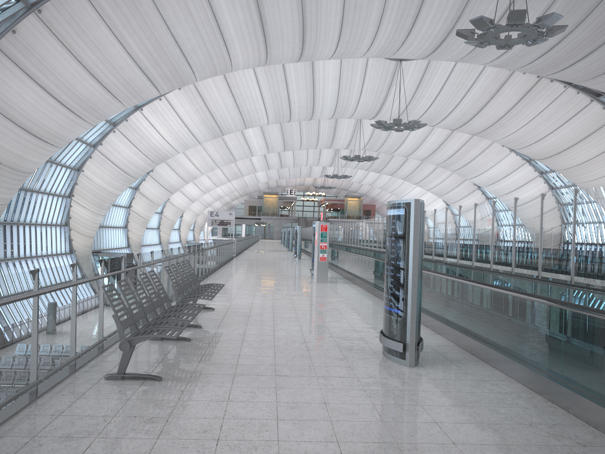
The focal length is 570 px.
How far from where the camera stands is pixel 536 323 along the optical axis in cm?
578

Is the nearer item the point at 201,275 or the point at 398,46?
the point at 201,275

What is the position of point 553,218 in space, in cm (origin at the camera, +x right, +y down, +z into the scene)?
(376, -13, 861)

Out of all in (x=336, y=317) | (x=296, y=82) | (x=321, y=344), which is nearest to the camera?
(x=321, y=344)

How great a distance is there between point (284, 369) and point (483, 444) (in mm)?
2512

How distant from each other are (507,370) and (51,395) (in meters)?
4.54

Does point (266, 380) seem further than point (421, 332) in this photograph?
No

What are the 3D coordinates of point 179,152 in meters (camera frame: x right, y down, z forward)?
(-10.68, -6.43, 49.52)

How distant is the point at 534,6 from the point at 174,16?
16.7 metres

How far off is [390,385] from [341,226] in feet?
93.1

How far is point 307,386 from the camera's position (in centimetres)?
543

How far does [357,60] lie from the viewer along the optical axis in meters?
41.7

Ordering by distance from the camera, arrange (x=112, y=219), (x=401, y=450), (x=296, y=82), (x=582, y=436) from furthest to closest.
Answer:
(x=112, y=219) → (x=296, y=82) → (x=582, y=436) → (x=401, y=450)

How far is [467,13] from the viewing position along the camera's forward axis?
91.0ft

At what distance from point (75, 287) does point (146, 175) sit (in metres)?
57.8

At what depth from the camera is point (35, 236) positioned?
39.0m

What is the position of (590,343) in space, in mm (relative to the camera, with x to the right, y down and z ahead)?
(2410, 973, 4808)

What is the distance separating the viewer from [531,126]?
4672 centimetres

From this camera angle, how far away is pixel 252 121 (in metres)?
48.0

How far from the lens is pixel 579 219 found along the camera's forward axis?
7.88 meters

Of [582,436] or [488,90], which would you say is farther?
[488,90]

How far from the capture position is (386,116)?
49.9 m

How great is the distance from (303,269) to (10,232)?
21.8 m
